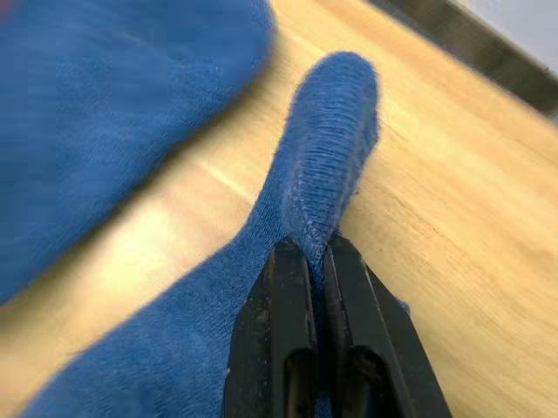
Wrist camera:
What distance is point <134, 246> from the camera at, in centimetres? 15.3 cm.
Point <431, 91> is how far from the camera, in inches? 7.5 in.
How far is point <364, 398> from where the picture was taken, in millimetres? 60 mm.
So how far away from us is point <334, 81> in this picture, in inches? 4.0 in.
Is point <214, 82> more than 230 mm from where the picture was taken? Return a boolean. False
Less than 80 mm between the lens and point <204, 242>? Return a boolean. False
